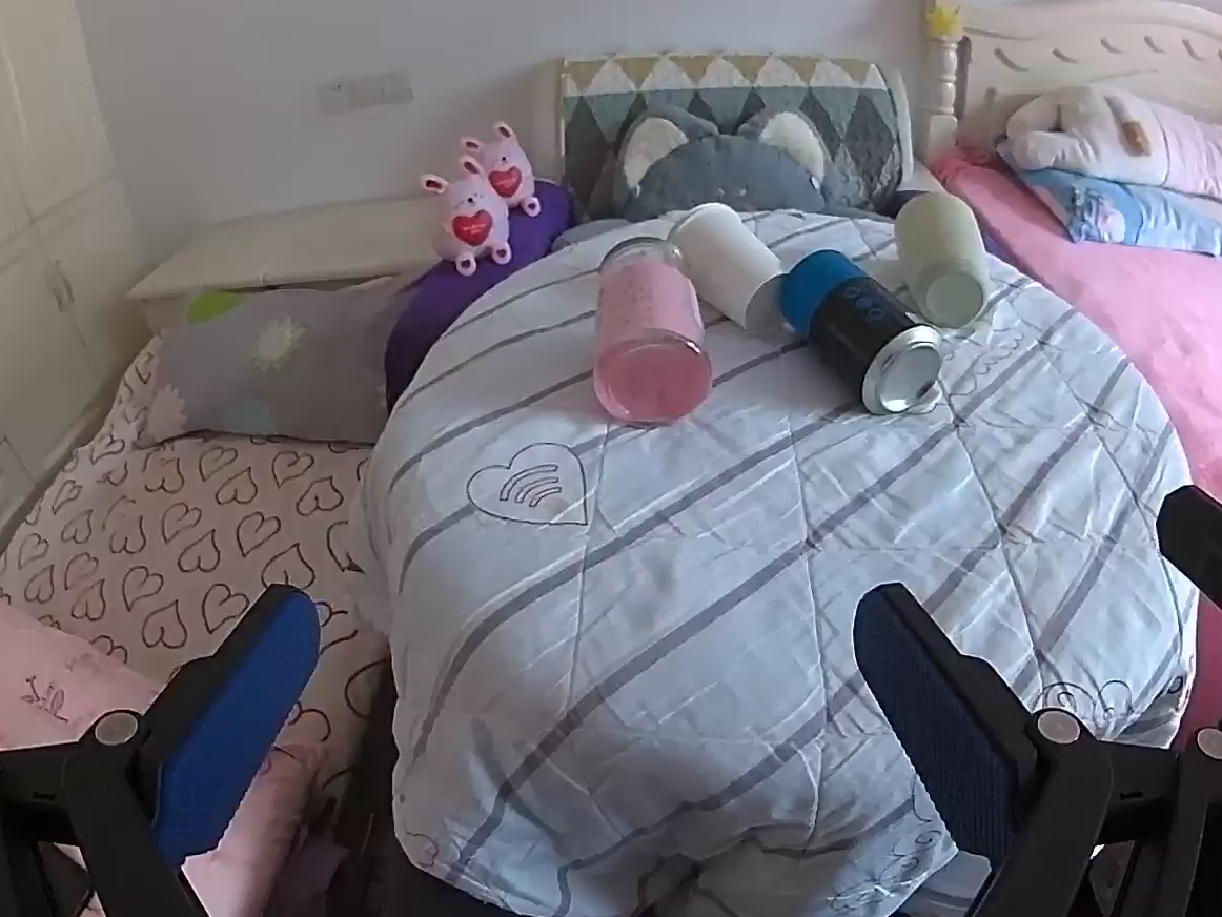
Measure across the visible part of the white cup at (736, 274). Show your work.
Actual size ≈ 11.0 cm
Edge pixels: (683, 216), (783, 325)
Size in the image = sqrt((783 - 683)^2 + (325 - 216)^2) = 148 px
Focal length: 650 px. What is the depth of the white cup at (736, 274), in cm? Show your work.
Distance = focal length * actual size / size in the image = 650 * 11.0 / 148 = 48.3 cm
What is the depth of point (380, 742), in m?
0.692
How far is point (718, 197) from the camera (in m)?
1.044
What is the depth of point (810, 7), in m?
1.120
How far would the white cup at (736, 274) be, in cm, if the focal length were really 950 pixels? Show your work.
Distance = focal length * actual size / size in the image = 950 * 11.0 / 148 = 70.6 cm
